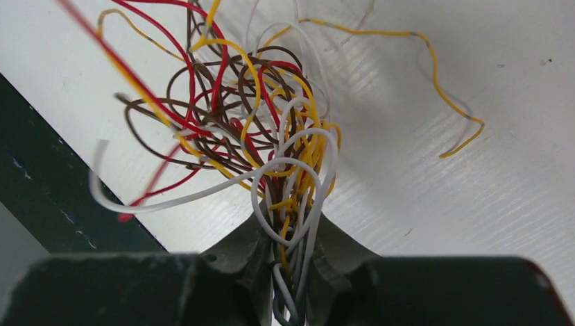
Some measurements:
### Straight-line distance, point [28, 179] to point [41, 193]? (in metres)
0.018

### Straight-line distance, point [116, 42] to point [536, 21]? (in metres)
0.248

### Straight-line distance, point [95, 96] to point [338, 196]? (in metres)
0.200

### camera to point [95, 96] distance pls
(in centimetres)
23.2

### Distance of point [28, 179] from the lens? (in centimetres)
29.0

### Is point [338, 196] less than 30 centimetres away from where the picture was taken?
yes

